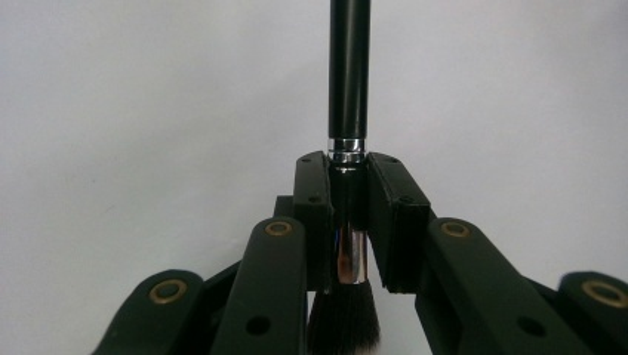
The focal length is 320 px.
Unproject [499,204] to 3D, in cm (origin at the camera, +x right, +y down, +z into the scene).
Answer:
(11.1, 1.6, 19.1)

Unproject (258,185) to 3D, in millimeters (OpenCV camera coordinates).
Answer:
(-28, 4, 164)

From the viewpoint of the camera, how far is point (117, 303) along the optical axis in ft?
0.493

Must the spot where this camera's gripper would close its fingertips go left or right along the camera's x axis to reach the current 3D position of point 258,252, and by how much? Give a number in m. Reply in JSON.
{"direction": "left", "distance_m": 0.021}

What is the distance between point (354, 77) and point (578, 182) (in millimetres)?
198

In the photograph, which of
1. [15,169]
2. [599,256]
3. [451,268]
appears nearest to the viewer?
[451,268]

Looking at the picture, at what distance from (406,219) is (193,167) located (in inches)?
4.59

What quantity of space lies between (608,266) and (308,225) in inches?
9.21

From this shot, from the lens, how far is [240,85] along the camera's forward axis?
0.164 meters

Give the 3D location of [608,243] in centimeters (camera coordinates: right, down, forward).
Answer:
(18.9, 4.2, 20.5)

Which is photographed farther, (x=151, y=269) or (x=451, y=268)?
(x=151, y=269)

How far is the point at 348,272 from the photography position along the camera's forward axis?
0.300 ft

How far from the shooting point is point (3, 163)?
0.143 meters

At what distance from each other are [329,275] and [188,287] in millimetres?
34

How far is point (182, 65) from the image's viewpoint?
0.520ft

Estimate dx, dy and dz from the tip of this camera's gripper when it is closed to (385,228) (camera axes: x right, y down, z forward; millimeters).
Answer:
(8, 11, -31)

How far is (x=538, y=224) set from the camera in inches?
7.72

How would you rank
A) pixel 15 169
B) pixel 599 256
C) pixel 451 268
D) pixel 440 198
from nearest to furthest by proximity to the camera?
pixel 451 268 → pixel 15 169 → pixel 440 198 → pixel 599 256

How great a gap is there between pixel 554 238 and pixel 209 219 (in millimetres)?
206

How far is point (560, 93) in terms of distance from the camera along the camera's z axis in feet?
0.653

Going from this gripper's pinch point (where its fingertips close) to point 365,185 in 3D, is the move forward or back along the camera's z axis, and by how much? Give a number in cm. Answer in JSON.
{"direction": "back", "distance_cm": 1.7}

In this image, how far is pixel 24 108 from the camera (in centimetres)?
14.5

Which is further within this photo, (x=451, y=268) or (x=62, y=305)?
(x=62, y=305)

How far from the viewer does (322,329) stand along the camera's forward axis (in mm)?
88

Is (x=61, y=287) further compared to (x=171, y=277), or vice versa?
(x=61, y=287)

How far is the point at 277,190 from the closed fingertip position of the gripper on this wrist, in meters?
0.062

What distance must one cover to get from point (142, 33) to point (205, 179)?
0.253 feet
